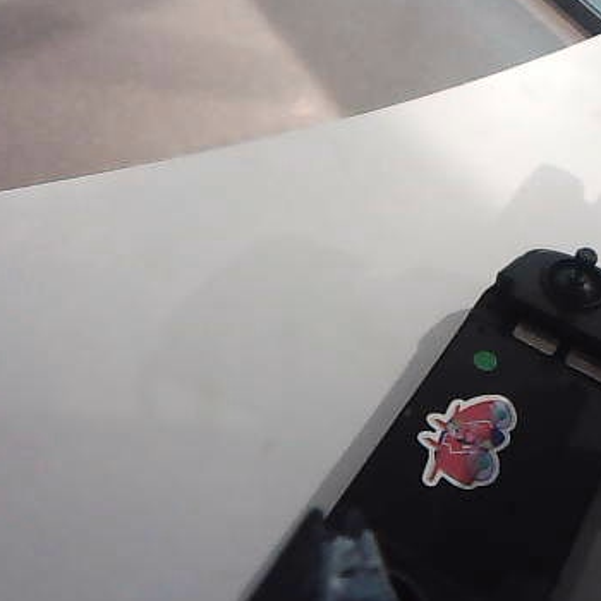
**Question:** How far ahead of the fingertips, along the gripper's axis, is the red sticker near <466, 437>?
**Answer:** 0.162 m

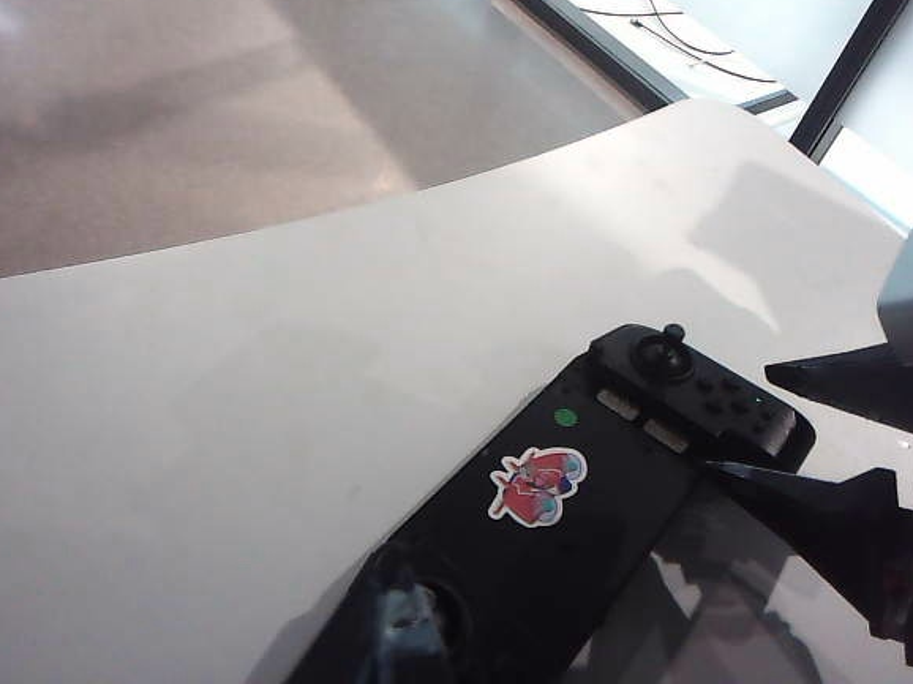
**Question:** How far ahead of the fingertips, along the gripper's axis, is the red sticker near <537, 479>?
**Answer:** 0.165 m

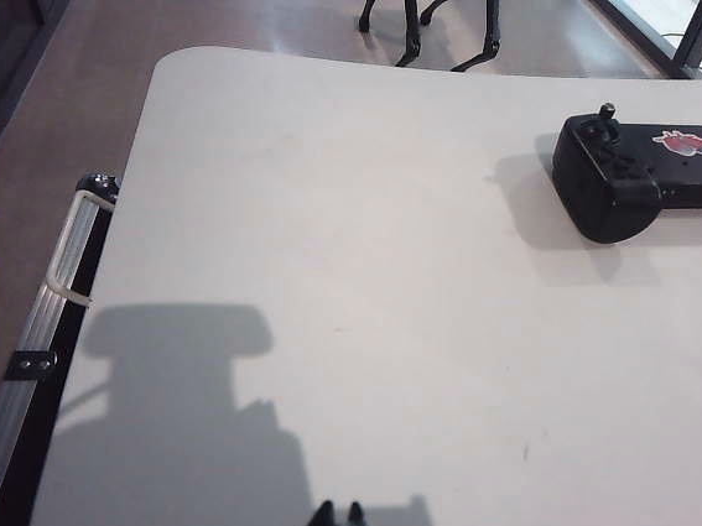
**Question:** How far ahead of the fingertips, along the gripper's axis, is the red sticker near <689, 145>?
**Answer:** 0.359 m

